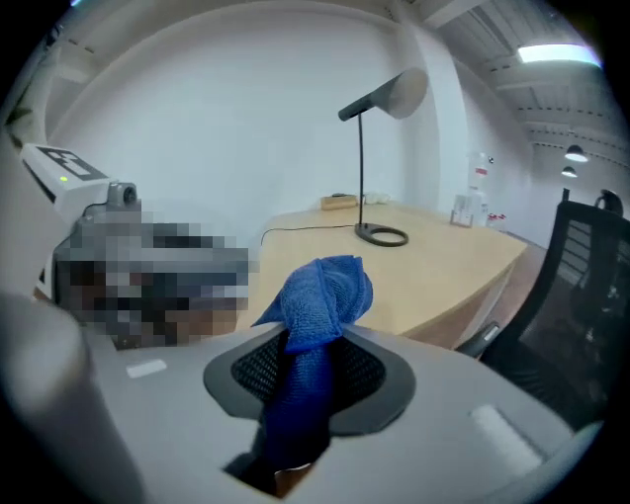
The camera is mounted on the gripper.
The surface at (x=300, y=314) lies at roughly 8.9cm from the camera.
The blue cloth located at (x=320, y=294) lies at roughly 10.1cm from the camera.
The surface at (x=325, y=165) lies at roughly 98.5cm from the camera.
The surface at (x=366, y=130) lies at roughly 91.9cm from the camera.
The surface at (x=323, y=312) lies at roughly 9.0cm from the camera.
